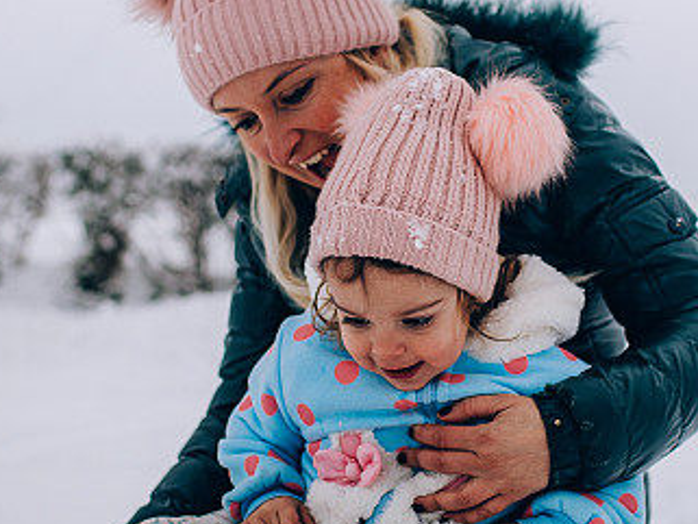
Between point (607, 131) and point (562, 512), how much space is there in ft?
2.44

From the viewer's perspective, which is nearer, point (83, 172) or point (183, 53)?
point (183, 53)

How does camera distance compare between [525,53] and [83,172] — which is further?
[83,172]

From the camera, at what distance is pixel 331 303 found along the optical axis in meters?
1.59

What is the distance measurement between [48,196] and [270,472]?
626 centimetres

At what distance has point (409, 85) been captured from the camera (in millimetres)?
1587

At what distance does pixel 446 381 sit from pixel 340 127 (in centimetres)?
54

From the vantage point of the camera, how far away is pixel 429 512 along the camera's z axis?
4.66 ft

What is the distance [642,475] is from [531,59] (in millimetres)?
866

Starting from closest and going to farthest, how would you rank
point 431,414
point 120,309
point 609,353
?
point 431,414, point 609,353, point 120,309

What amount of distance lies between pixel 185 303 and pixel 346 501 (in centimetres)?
525

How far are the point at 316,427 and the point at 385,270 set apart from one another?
1.08 feet

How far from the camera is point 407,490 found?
1435 millimetres

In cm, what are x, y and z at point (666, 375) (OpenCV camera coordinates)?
(52, 19, 141)

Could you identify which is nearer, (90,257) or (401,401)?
(401,401)

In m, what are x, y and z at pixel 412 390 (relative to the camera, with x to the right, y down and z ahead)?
(0.11, 0.22, 1.48)

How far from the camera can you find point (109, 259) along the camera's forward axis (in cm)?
736

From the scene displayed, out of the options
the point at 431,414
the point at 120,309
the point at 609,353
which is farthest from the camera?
the point at 120,309

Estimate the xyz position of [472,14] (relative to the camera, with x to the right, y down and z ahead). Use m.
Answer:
(0.29, -0.56, 2.02)

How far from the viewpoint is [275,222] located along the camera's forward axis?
1999mm

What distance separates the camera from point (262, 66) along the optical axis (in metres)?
1.77

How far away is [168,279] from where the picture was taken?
745 cm

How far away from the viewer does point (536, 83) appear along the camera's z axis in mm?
1697
